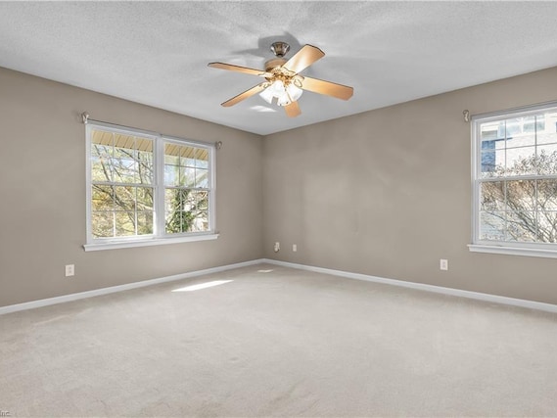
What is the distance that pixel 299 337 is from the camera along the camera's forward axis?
8.19ft

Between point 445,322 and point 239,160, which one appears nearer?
point 445,322

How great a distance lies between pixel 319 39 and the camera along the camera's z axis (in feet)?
8.11

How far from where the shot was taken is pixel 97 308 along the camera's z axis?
3.25 metres

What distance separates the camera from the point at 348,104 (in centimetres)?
409

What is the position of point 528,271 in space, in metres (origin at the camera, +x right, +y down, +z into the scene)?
(2.62, 0.66, 3.10)

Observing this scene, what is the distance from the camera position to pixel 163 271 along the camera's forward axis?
440cm

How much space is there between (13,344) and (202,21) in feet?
9.40

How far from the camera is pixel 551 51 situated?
104 inches

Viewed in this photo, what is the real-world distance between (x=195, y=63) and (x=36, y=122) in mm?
1885

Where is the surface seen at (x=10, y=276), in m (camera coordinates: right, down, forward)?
(-2.71, 0.68, 3.18)

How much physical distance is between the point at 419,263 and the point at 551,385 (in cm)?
216

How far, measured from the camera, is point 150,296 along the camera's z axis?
3.69 meters

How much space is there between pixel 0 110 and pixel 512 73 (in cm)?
524

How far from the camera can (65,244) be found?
3525mm

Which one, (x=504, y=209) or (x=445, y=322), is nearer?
(x=445, y=322)

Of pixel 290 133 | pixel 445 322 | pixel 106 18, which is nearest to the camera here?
pixel 106 18

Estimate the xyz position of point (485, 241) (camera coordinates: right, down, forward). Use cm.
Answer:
(239, 37, 344)

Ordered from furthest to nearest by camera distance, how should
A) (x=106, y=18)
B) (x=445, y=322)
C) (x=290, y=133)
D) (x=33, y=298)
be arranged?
(x=290, y=133), (x=33, y=298), (x=445, y=322), (x=106, y=18)

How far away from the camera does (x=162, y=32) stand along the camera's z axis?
8.02ft

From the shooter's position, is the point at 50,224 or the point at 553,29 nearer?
the point at 553,29

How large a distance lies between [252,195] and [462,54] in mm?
3840

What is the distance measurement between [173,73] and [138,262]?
245 cm
